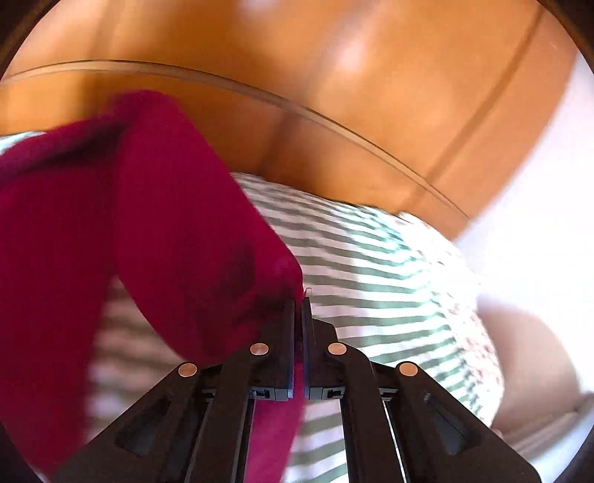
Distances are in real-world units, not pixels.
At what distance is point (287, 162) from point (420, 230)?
1.136ft

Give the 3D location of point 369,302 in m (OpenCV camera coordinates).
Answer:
(0.103, 0.074, 0.312)

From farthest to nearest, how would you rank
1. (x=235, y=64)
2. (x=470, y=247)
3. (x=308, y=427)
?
(x=470, y=247)
(x=235, y=64)
(x=308, y=427)

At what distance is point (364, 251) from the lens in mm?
373

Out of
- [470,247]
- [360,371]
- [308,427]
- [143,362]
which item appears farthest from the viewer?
[470,247]

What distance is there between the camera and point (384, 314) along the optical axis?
12.32 inches

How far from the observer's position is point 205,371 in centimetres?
6.7

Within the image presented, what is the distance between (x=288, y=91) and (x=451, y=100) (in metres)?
0.33

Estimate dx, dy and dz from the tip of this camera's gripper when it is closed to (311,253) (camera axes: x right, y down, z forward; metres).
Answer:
(0.018, -0.031, 0.186)

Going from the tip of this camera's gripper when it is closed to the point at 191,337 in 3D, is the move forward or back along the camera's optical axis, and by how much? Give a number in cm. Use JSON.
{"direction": "forward", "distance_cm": 2.8}

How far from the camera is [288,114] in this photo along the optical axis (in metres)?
0.34

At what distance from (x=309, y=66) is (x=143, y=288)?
0.36 m

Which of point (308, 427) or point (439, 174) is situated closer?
point (308, 427)

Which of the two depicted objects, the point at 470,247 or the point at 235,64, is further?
the point at 470,247

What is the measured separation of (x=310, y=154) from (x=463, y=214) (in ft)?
1.93

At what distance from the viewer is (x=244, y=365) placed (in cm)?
6.9

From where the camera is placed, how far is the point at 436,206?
1.881ft

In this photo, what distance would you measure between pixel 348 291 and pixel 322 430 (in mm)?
181

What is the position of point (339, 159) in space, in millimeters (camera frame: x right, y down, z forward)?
(83, -178, 427)

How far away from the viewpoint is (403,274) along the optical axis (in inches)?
15.37

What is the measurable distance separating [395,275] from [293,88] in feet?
1.17

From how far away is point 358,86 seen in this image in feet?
0.99

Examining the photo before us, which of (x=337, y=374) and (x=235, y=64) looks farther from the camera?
(x=235, y=64)

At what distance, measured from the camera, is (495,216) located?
0.61 meters

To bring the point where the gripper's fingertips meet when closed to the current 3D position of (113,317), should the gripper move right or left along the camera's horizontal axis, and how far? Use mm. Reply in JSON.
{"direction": "left", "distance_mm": 156}

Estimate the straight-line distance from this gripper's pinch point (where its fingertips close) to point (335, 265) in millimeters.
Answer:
200

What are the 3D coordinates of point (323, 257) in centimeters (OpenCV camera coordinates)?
(3.6, 1.0, 32.0)
